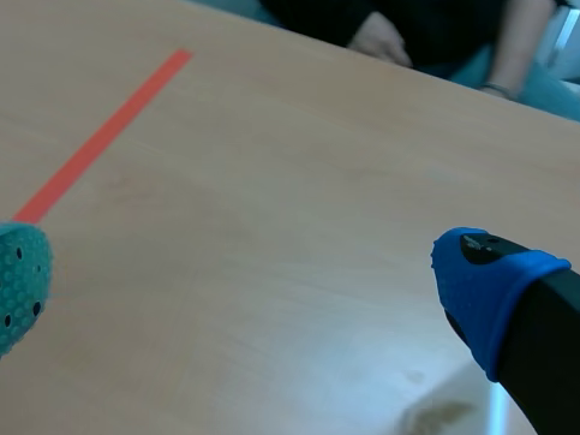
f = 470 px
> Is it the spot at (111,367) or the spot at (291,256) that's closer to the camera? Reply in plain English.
When the spot at (111,367) and the spot at (291,256) are compared by distance to the camera, the closer is the spot at (111,367).
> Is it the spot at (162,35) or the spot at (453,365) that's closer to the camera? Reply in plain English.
When the spot at (162,35) and the spot at (453,365) are compared by distance to the camera, the closer is the spot at (453,365).
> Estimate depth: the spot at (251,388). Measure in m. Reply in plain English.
The range from the camera to the spot at (251,388) is 0.306 metres.
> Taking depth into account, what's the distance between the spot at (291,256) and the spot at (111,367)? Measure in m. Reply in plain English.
A straight line from the spot at (291,256) to the spot at (111,367) would be 0.151 metres long.
